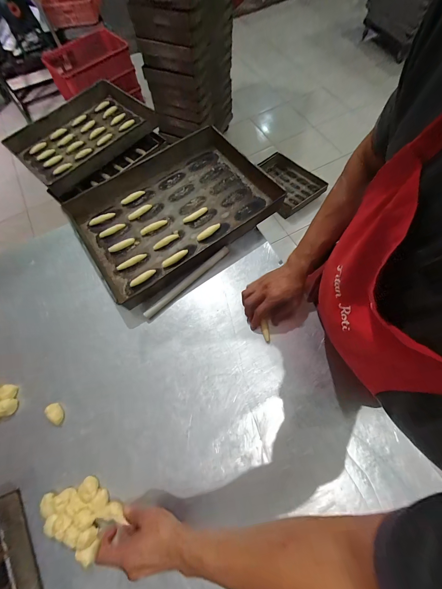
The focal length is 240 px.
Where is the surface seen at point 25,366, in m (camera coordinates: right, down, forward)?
(-0.473, 0.173, 0.583)

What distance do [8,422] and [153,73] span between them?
1703 mm

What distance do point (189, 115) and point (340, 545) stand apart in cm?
200.6

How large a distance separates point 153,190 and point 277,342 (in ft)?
1.887

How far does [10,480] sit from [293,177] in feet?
6.714

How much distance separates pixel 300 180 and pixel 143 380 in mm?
1795

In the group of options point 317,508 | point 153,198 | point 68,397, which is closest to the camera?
point 317,508

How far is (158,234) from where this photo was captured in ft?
2.196

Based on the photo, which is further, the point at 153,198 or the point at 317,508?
the point at 153,198

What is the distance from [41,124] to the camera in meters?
0.939

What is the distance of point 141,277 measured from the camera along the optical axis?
61.7 centimetres

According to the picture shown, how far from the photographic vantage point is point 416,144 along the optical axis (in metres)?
0.195

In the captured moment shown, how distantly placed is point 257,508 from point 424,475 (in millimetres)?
306

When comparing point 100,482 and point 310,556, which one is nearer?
point 310,556

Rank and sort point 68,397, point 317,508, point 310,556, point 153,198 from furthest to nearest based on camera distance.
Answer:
point 153,198 > point 68,397 > point 317,508 > point 310,556

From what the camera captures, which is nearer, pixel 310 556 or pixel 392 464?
pixel 310 556

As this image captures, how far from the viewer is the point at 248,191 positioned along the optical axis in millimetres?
711

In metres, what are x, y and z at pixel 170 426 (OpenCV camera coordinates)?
(-0.105, 0.277, 0.503)

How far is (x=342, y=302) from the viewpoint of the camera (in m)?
0.339

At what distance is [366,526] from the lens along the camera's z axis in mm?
268

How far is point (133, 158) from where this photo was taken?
977 millimetres

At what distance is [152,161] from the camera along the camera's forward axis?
0.720 meters

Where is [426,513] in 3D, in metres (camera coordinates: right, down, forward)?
(0.178, 0.190, 0.208)
